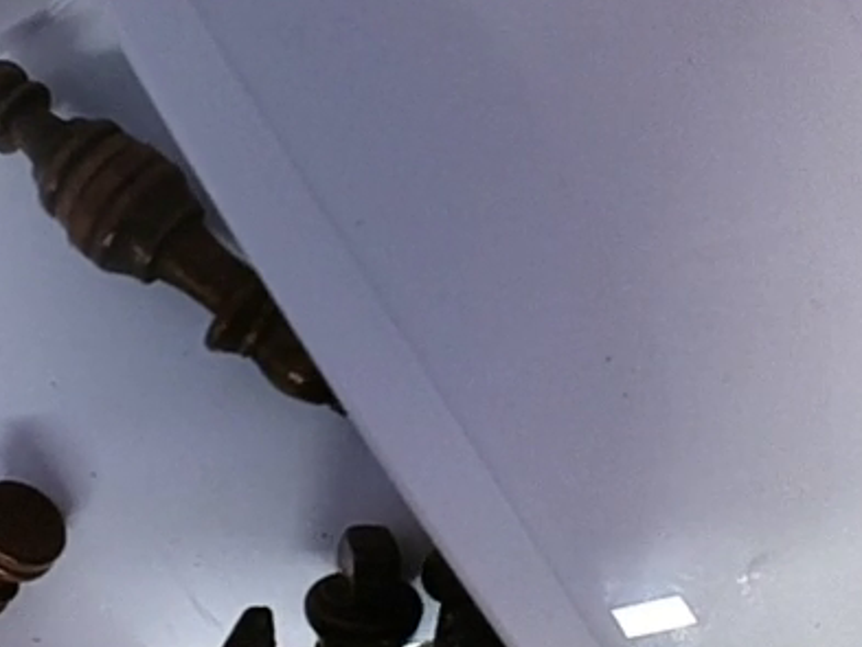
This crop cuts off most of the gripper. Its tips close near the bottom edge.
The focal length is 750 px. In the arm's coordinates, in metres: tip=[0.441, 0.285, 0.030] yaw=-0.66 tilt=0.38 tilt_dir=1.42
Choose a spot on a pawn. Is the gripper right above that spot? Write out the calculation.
Pawn: at (14, 520)
Going straight down, the gripper lands at: (356, 644)
Error right in the image ≈ -0.055 m
Error up in the image ≈ 0.010 m
Image right, in the arm's axes = (cos(yaw), sin(yaw)) = (cos(-0.66), sin(-0.66)) = (0.790, -0.613)
Image up, in the arm's axes = (-sin(yaw), cos(yaw)) = (0.613, 0.790)
Move = error right × image right + error up × image up = -0.055 × (0.790, -0.613) + 0.010 × (0.613, 0.790) = (-0.037, 0.042) m
Goal = tip + move = (0.441, 0.285) + (-0.037, 0.042) = (0.404, 0.327) m
Distance to move = √((-0.037)² + 0.042²) = 0.056 m
Lined up (within 0.02 m)? 0.056 ≥ 0.02, so no
